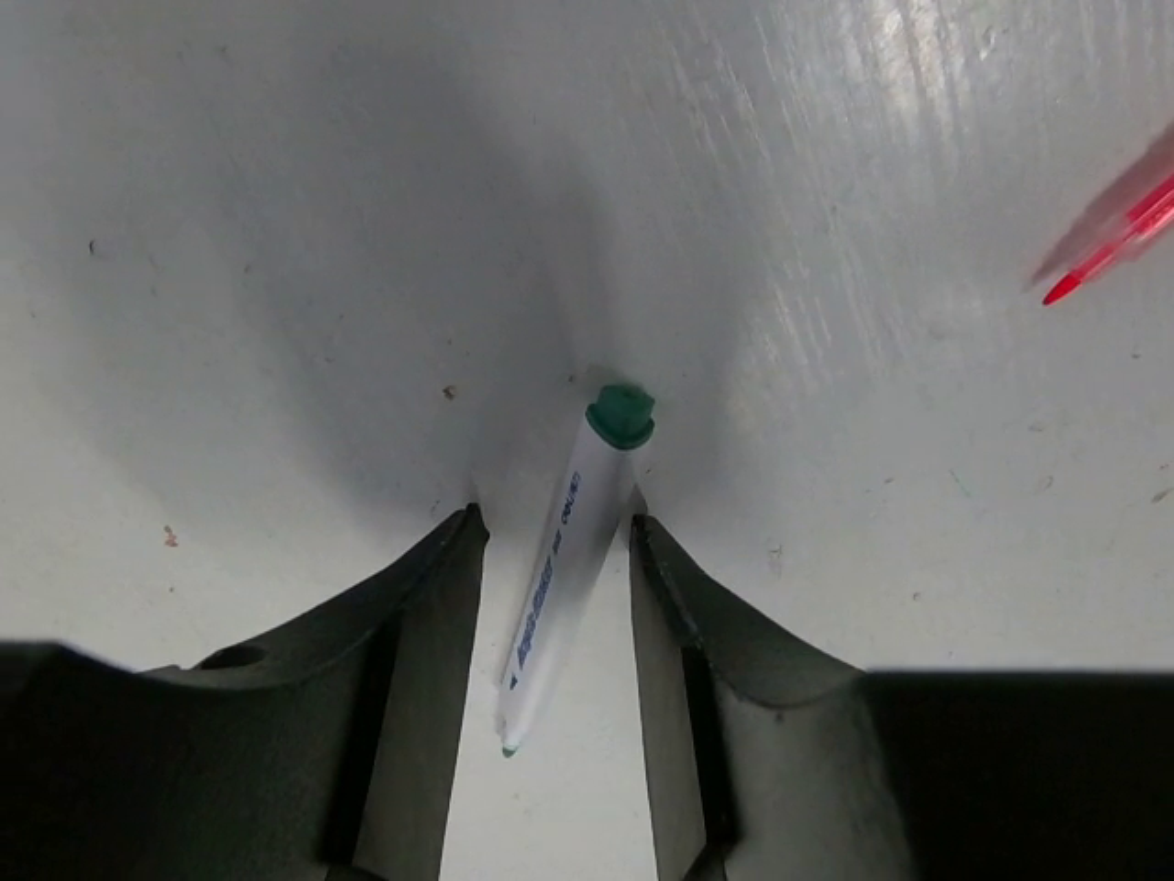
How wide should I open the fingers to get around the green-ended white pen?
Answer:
Best guess: 13 mm.
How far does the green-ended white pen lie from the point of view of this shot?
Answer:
Roughly 153 mm.
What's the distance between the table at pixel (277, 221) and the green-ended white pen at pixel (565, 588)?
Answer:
89 mm or so.
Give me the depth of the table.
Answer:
Estimated at 116 mm.
